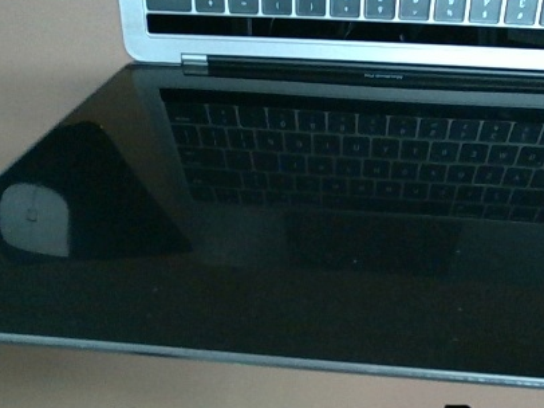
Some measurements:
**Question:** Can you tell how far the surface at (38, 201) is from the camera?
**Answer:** Approximately 20.3 cm.

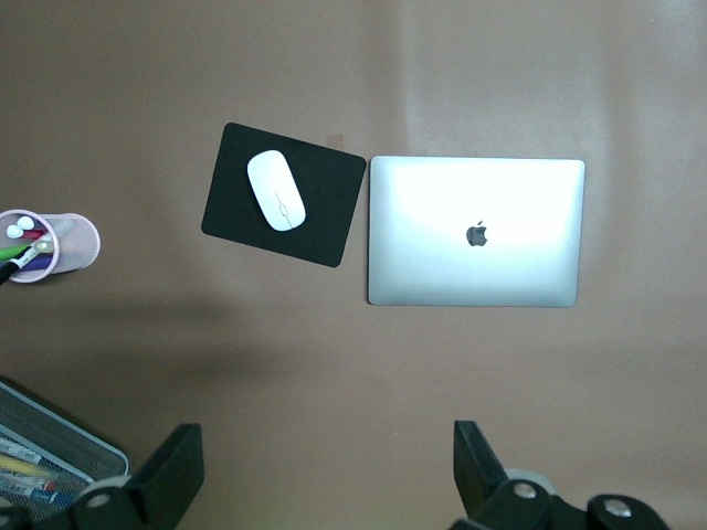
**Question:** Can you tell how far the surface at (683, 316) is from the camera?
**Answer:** Approximately 62.7 cm.

